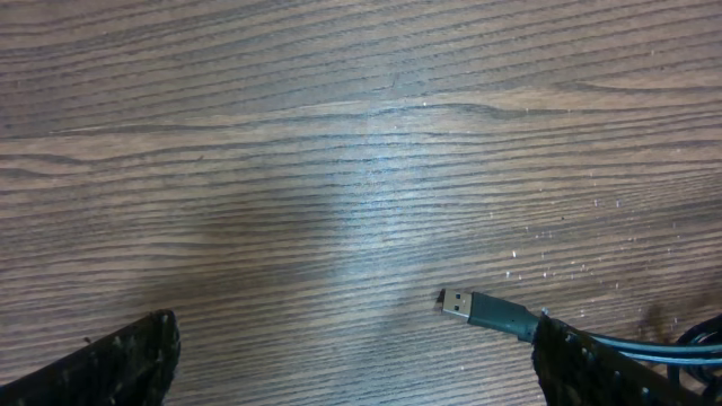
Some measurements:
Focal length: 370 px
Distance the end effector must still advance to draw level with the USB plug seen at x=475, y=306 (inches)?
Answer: about 2.4 in
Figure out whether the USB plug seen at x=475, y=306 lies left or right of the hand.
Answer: right
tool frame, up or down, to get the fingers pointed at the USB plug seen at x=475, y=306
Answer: down
